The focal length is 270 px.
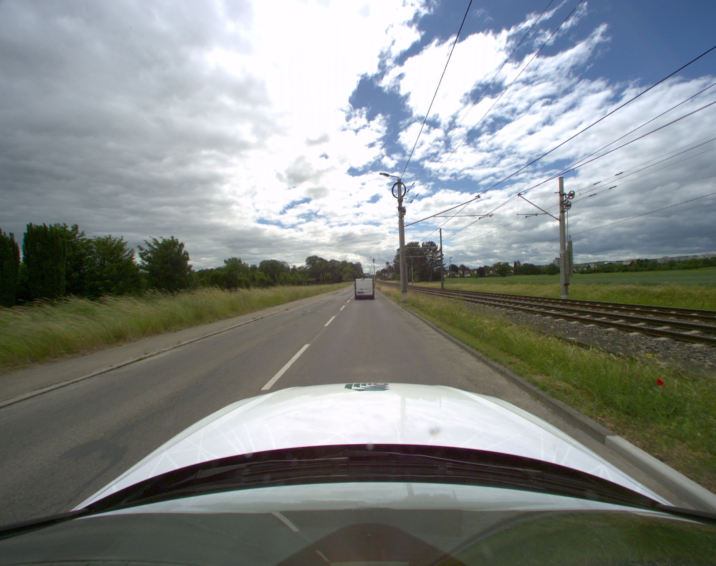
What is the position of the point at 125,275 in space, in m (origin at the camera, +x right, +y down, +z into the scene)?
(-13.80, -0.35, 15.57)

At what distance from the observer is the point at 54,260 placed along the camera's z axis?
40.0 ft

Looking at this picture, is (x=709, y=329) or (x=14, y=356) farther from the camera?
(x=709, y=329)

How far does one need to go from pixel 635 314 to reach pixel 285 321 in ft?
44.2

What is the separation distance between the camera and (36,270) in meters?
11.8

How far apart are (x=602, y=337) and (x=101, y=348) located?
13.2m

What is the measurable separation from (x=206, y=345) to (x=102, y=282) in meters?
12.6

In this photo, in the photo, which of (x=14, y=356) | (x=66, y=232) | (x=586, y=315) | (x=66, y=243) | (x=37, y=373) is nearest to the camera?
(x=37, y=373)

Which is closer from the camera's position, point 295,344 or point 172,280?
point 295,344

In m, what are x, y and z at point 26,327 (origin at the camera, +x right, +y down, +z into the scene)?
(-7.77, 1.04, 6.18)

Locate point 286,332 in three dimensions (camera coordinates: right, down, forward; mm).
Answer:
(-2601, 1701, 9093)

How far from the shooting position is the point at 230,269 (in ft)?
91.4

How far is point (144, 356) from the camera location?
644cm

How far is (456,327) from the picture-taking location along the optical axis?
814 cm

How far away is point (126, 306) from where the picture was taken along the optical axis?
10817 mm

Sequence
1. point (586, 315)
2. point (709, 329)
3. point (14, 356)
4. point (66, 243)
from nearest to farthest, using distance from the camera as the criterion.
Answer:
point (14, 356) < point (709, 329) < point (586, 315) < point (66, 243)

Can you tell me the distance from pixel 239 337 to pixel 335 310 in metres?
7.84

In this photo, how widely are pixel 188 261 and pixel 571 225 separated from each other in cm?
2639

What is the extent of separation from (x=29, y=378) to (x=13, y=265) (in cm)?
1061

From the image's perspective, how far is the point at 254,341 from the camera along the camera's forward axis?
7.71m

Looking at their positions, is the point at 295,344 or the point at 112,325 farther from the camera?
the point at 112,325

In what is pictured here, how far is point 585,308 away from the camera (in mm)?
12703

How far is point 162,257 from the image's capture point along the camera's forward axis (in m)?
17.3
